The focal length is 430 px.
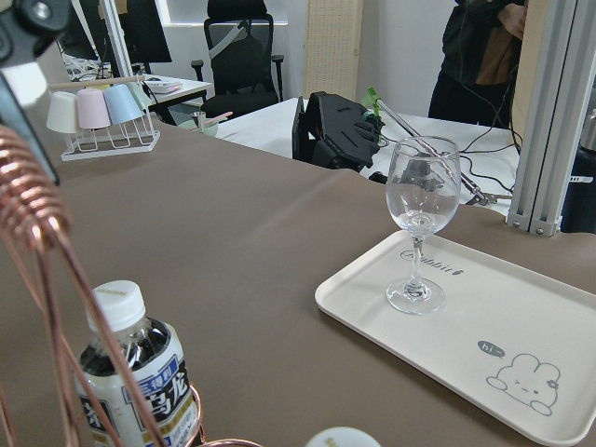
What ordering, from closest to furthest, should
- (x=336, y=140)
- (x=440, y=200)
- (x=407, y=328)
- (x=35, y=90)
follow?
(x=35, y=90) < (x=440, y=200) < (x=407, y=328) < (x=336, y=140)

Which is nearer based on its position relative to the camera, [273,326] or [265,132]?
[273,326]

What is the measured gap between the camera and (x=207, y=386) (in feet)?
1.455

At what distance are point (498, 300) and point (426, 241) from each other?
0.471ft

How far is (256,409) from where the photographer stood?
417mm

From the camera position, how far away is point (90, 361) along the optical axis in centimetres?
25.4

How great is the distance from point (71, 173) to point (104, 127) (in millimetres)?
136

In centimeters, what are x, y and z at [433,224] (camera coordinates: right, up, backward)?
(14.0, -0.3, -44.9)

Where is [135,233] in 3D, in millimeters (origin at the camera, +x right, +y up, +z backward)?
(-279, -19, -735)

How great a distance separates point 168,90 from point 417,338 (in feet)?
6.526

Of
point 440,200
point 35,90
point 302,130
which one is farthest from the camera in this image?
point 302,130

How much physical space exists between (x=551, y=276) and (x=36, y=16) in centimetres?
59.1

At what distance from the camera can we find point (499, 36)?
134.2cm

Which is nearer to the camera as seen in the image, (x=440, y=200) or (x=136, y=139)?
(x=440, y=200)

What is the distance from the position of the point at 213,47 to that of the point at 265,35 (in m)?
0.388

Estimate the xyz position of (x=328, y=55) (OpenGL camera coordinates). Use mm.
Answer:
(184, 1056, -2725)

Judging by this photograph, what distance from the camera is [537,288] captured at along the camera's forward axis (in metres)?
0.529

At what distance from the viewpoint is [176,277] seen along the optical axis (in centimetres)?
61.3

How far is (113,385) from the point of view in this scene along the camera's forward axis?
0.247 meters

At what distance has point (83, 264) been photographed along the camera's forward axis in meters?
0.665

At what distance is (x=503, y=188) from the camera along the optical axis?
3.222 feet

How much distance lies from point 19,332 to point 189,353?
235mm

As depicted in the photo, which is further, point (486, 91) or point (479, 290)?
point (486, 91)
